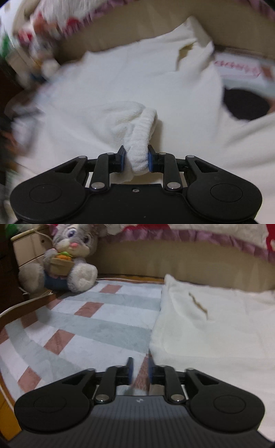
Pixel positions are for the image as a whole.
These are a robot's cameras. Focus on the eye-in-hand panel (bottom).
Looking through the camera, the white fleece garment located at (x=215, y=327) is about 264 mm away.
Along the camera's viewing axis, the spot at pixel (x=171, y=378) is 83 mm out.
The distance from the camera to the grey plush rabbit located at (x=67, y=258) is 353 mm.
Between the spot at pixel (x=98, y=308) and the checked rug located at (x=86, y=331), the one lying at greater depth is the spot at pixel (x=98, y=308).
